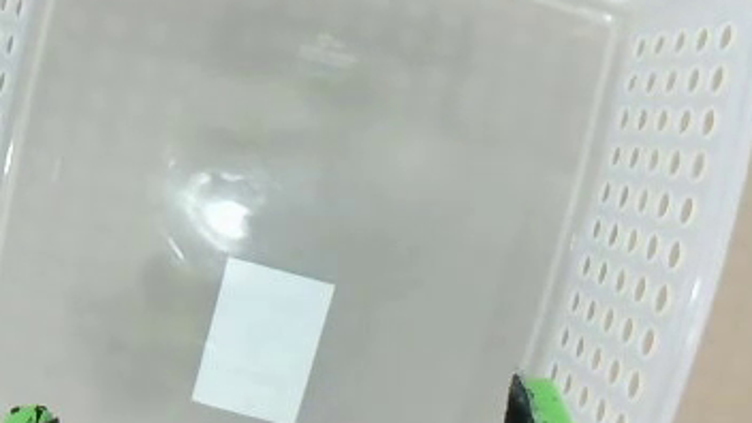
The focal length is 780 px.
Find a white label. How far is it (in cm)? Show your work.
Pixel: (268, 338)
Opposite edges: (242, 416), (281, 271)
Size in pixels = √((281 − 242)² + (416 − 271)²) = 150 px
Real size ≈ 5.1 cm
Depth = focal length × real size / size in pixels = 780 × 5.1 / 150 = 26.5 cm
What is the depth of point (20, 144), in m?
0.245
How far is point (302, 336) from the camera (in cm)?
25.4
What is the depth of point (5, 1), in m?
0.219
